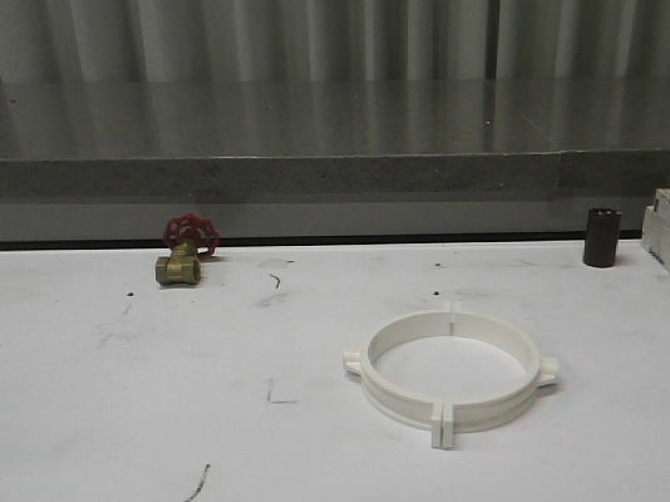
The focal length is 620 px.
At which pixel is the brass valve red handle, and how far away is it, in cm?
(193, 236), 59.9 cm
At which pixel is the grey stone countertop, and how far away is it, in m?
(477, 137), 1.251 m
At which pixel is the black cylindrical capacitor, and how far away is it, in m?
(602, 226), 0.574 m
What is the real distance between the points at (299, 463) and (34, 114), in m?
1.211
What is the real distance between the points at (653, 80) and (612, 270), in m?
0.869
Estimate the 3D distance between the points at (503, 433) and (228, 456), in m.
0.162
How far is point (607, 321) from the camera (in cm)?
49.6
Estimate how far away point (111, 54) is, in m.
1.208
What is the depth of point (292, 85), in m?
1.299
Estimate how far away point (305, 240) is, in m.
0.665
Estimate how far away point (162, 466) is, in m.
0.350
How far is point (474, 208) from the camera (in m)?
0.655
